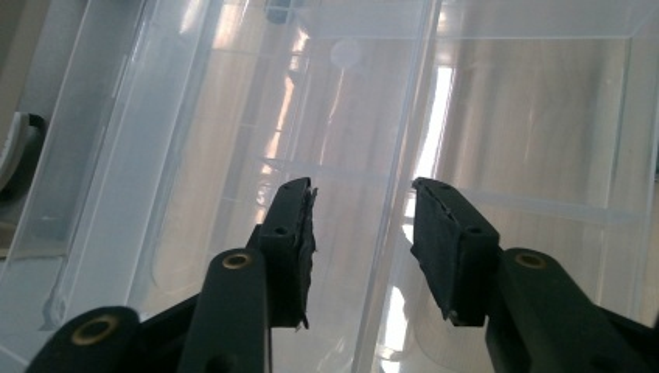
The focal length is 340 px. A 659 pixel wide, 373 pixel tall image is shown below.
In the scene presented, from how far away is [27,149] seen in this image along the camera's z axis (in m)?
1.427

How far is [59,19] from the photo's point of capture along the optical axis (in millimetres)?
1521

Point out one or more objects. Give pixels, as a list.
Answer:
- clear bin wall (389,233)

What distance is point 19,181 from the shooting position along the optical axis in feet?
4.651

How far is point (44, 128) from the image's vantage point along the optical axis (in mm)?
1419

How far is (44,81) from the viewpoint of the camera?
1.482m

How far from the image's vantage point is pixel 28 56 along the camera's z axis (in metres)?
1.000

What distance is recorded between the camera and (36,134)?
1.429m
